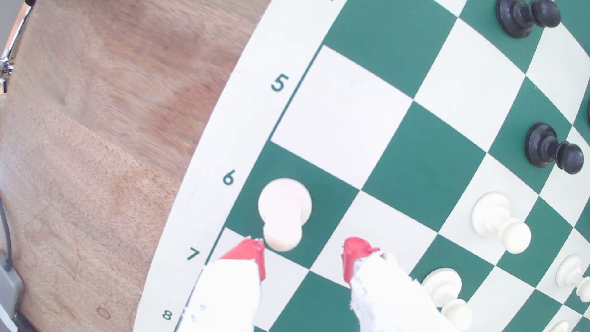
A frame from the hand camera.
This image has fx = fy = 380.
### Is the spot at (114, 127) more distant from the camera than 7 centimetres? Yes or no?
Yes.

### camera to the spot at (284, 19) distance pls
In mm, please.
119 millimetres.

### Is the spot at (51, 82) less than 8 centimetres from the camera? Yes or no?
No.

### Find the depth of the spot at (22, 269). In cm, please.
15.0 centimetres.

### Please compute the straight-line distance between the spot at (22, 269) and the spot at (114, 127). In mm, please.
123 millimetres.

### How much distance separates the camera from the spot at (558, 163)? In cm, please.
11.4 centimetres.

